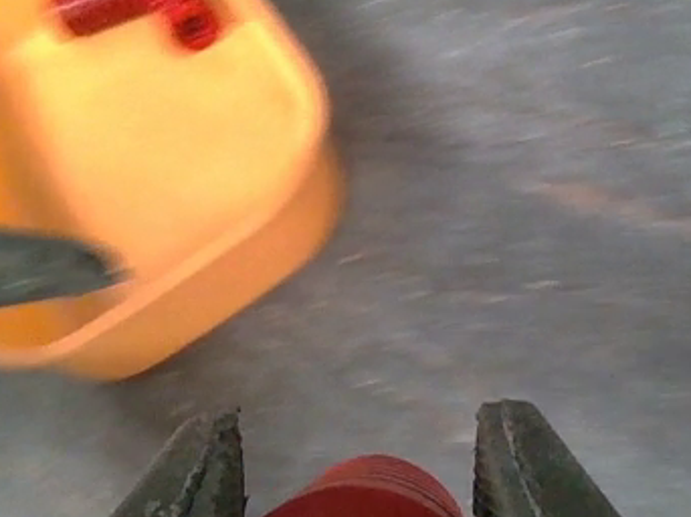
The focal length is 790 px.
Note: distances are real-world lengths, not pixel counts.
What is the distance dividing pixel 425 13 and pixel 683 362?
19.0cm

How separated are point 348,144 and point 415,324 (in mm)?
89

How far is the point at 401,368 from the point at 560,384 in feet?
0.189

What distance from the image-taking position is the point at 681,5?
0.322m

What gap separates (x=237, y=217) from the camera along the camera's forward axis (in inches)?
13.50

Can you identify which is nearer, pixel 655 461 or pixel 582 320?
pixel 655 461

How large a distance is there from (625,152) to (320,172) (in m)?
0.121

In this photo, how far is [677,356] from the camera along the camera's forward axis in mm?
273

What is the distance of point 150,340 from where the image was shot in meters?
0.295

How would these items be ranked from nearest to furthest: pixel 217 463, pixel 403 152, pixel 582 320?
pixel 217 463 → pixel 582 320 → pixel 403 152

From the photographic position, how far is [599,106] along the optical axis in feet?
1.038

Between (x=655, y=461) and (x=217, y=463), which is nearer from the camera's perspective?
(x=217, y=463)

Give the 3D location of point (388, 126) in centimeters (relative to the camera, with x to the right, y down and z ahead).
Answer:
(1.9, -5.8, 34.1)

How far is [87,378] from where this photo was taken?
1.093 ft

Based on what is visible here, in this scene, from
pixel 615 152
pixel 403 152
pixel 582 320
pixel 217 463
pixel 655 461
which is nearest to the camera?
pixel 217 463

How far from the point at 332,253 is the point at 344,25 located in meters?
0.119

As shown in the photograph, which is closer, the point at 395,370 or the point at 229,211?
the point at 395,370

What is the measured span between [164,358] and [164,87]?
141 mm

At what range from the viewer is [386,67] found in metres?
0.354

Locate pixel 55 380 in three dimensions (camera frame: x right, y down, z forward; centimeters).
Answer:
(-12.3, 5.1, 33.7)

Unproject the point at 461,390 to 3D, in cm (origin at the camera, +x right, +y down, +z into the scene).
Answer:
(4.2, 4.7, 28.9)

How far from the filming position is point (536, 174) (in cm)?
31.3

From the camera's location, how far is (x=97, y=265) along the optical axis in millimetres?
156
